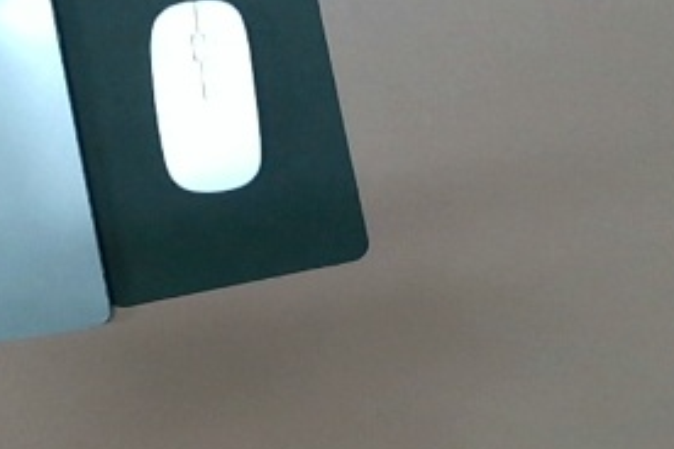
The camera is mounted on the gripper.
What does the white mouse measure lengthwise in centimetres? A rough figure will do. Answer: ~11 cm
How wide does the hand have to open to take the white mouse in centimetres? A rough figure will do. Answer: ~6 cm
Please report the distance between the lens and the white mouse. (in centimetres) A rough figure will do. Answer: ~56 cm
